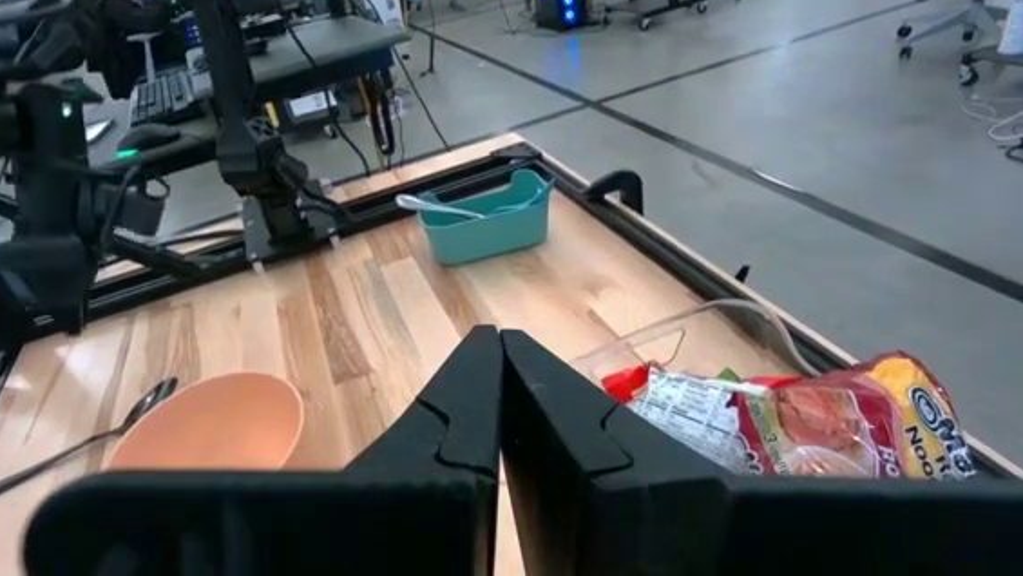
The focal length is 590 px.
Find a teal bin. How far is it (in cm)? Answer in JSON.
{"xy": [468, 240], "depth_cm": 68.2}
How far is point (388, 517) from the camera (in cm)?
3.4
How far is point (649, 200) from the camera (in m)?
2.47
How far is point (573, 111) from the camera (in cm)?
345.5
